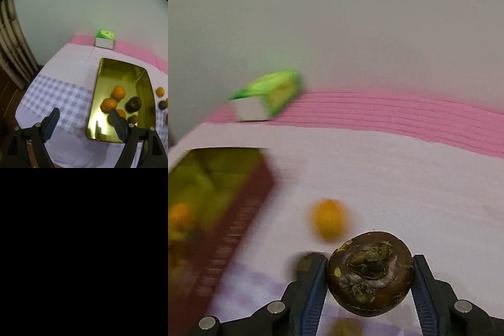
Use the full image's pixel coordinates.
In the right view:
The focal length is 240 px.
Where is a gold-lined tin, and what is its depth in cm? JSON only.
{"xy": [188, 177], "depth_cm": 30.1}
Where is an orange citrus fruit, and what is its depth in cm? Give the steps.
Location: (329, 221)
Endpoints: (329, 199), (329, 242)
Size in the image = 242 - 199 = 43 px
Physical size: about 3.9 cm
Distance = focal length * physical size / size in the image = 240 * 3.9 / 43 = 21.8 cm
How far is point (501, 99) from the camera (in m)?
0.353
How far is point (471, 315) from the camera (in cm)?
6.9
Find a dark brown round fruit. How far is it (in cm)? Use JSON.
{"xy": [369, 273], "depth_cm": 10.1}
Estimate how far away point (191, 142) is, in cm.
41.8
